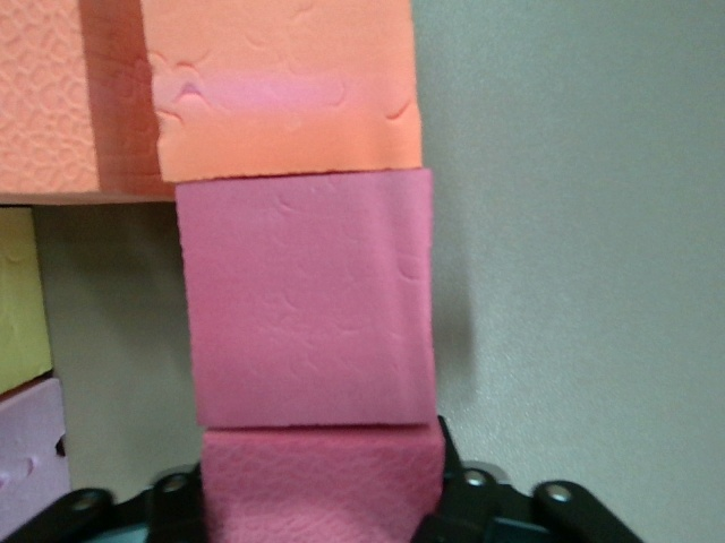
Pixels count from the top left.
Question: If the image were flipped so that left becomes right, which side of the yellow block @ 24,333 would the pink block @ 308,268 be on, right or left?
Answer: left

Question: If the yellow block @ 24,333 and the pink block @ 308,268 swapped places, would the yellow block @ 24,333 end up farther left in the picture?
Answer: no

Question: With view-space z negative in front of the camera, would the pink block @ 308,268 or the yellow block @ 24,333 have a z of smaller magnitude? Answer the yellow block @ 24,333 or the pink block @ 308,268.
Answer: the pink block

